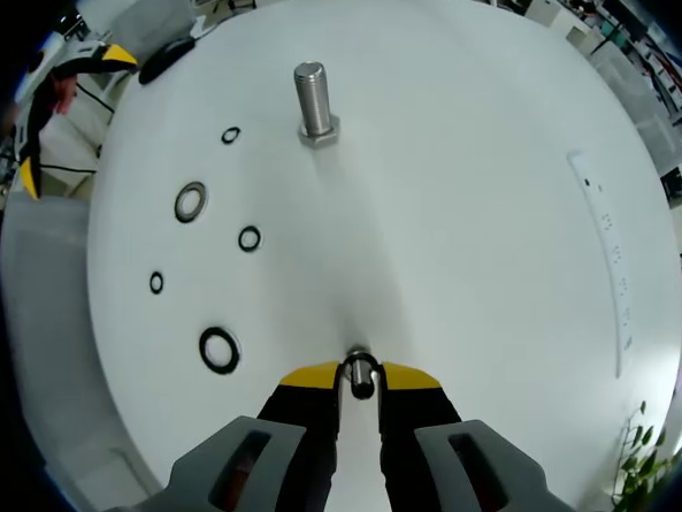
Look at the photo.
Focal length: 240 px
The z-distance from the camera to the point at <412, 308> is 14.9 cm.
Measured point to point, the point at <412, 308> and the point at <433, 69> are 23.9 cm apart.
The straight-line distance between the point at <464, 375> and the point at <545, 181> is 19.0 cm.
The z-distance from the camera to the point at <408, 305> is 14.9 cm.
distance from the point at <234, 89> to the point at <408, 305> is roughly 25.9 cm
